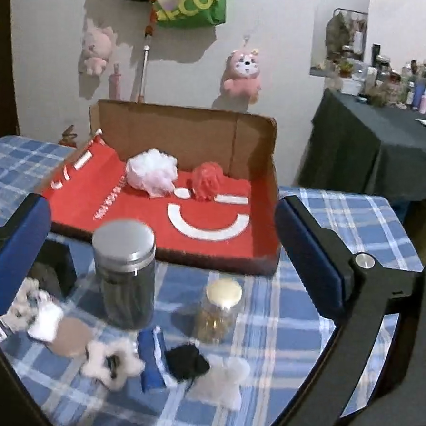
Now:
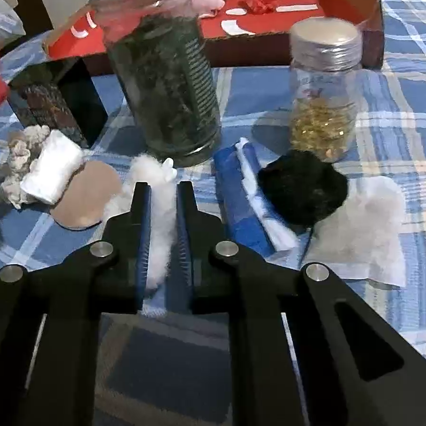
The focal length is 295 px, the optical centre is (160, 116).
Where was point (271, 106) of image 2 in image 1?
[186, 300]
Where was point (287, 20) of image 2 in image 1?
[219, 217]
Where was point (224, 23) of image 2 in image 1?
[170, 207]
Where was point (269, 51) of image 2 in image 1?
[195, 262]
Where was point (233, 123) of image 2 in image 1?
[161, 307]
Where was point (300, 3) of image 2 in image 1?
[235, 194]
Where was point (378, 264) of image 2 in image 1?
[224, 400]
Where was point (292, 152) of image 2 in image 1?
[186, 344]
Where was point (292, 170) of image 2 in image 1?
[186, 354]
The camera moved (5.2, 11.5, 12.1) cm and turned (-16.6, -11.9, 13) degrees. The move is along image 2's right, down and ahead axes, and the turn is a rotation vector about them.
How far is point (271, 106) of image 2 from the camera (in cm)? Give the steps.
Match in image 1: (186, 300)
Lens distortion: too large to triangulate
Depth by eye ≈ 21.2 cm
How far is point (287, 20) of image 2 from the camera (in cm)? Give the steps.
Match in image 1: (219, 217)
Lens distortion: too large to triangulate
Depth by eye ≈ 33.7 cm
